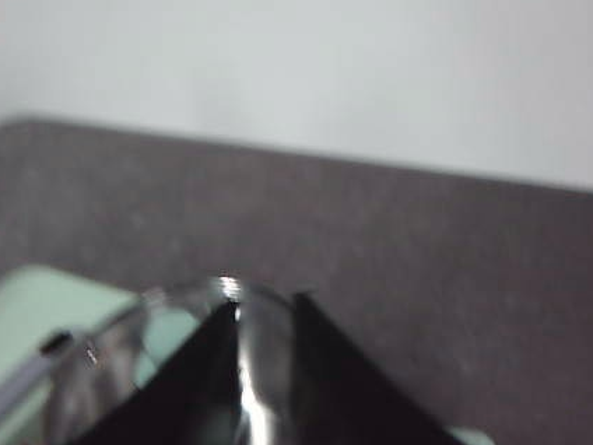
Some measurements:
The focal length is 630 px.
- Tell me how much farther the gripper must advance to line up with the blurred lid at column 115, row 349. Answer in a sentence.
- Projected onto the approach axis, the distance from the fingertips to the blurred lid at column 115, row 349 comes to 22.4cm.
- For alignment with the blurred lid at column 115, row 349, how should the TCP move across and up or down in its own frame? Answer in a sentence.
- Aligning the claw with the blurred lid at column 115, row 349 in the gripper's own frame takes 9.3cm left and 17.9cm down.
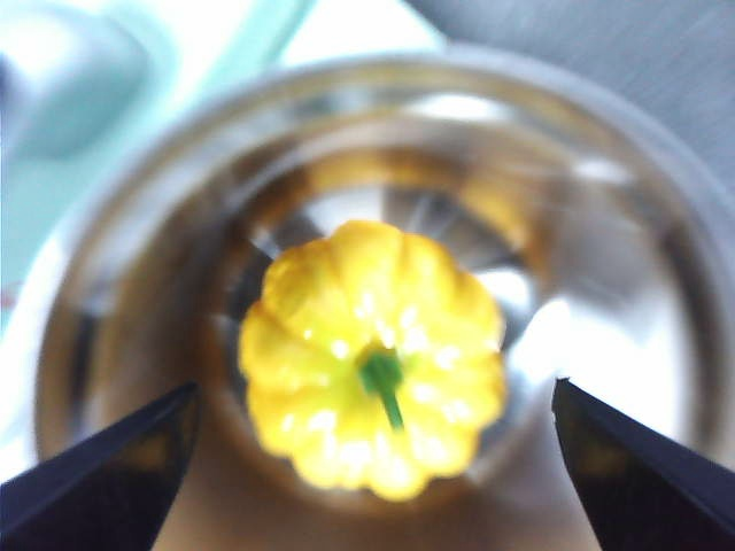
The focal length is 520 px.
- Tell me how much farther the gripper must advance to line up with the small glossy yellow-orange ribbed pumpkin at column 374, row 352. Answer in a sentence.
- Projected onto the approach axis, the distance from the fingertips to the small glossy yellow-orange ribbed pumpkin at column 374, row 352 comes to 1.5cm.
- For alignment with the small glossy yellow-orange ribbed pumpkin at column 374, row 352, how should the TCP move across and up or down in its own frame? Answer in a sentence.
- Aligning the claw with the small glossy yellow-orange ribbed pumpkin at column 374, row 352 in the gripper's own frame takes 0.1cm left and 0.3cm up.
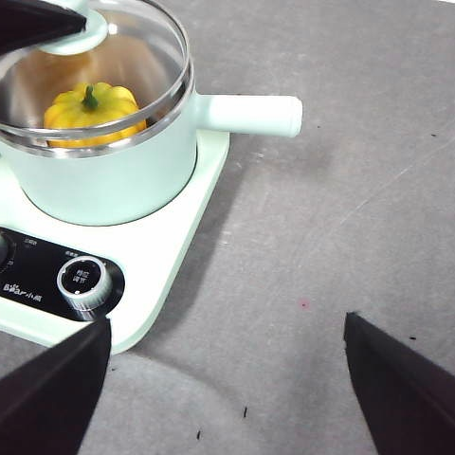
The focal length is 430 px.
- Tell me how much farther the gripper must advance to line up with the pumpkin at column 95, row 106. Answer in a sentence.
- Projected onto the approach axis, the distance from the fingertips to the pumpkin at column 95, row 106 comes to 24.5cm.
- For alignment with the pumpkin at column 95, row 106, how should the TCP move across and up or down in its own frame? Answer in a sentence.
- Aligning the claw with the pumpkin at column 95, row 106 in the gripper's own frame takes 10.4cm left and 3.8cm up.
